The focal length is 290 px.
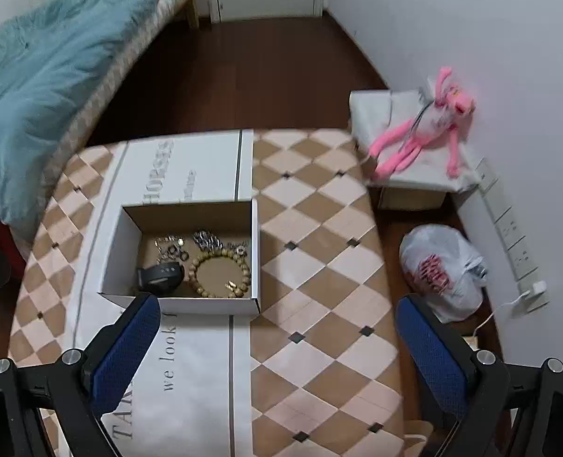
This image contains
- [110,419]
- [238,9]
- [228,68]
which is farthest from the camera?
[238,9]

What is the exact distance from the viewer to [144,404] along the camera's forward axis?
268 millimetres

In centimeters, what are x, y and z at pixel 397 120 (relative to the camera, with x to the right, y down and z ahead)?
(40.2, -37.1, 89.1)

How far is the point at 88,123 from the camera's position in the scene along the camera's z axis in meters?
0.599

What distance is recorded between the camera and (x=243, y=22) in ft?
6.151

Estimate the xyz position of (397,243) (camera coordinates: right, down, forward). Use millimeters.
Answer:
(371, 50, 872)

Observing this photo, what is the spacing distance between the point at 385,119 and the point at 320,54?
95.7cm

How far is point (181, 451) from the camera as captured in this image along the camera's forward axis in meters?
0.242

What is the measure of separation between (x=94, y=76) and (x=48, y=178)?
32.6cm

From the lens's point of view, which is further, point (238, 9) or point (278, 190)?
point (238, 9)

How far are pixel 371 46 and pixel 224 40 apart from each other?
3.386ft

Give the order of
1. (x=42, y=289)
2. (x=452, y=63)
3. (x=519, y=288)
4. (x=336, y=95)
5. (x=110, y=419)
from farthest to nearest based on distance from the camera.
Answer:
1. (x=336, y=95)
2. (x=452, y=63)
3. (x=519, y=288)
4. (x=42, y=289)
5. (x=110, y=419)

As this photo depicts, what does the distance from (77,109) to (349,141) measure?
0.654m

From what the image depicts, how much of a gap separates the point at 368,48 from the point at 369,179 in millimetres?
1067

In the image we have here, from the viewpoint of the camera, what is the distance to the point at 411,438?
0.290 metres

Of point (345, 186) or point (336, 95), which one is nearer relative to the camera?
point (345, 186)

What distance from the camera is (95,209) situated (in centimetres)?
40.9

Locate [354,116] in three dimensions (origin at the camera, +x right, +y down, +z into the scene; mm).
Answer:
(254, -383, 921)

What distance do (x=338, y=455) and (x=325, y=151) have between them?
1.451ft

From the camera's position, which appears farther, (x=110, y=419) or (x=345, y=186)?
(x=345, y=186)

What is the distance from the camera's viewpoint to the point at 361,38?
138.3 centimetres

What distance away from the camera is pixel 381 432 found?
9.96 inches

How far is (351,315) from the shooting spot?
0.329m
